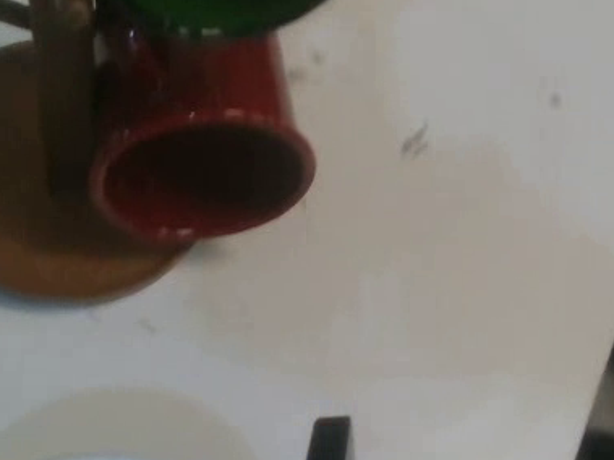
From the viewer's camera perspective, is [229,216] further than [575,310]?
No

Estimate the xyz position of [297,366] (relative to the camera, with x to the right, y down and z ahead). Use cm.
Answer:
(-0.5, 7.1, 50.9)

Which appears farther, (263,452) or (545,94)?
(545,94)

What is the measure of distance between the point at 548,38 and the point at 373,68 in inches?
4.93

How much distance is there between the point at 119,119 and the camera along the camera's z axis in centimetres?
41.5

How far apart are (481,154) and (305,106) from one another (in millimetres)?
110

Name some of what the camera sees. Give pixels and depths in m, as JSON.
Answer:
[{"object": "red mug", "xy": [198, 149], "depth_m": 0.502}]

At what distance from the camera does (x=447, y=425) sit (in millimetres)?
513

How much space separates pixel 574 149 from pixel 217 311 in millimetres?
248

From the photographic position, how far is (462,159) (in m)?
0.58

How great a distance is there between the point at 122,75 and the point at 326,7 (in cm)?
21.8

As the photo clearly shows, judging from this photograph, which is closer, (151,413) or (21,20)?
(21,20)

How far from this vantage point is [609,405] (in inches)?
48.83

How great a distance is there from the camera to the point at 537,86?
614mm

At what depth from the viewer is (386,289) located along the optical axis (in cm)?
53.7

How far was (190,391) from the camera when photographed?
0.49 m

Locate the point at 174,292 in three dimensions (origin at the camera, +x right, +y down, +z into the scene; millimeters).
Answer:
(-68, 32, 510)

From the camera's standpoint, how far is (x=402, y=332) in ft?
1.74
